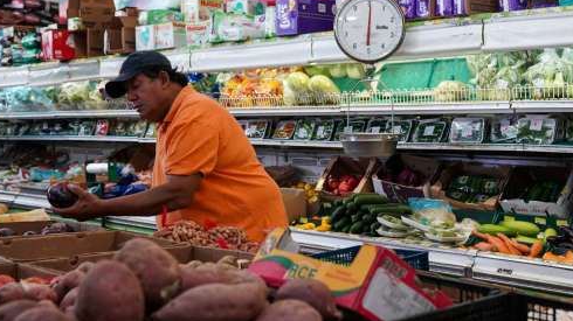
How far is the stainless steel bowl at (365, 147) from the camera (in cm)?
456.2
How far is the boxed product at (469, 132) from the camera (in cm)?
475.0
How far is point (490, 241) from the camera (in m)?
4.154
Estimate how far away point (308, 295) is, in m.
1.667
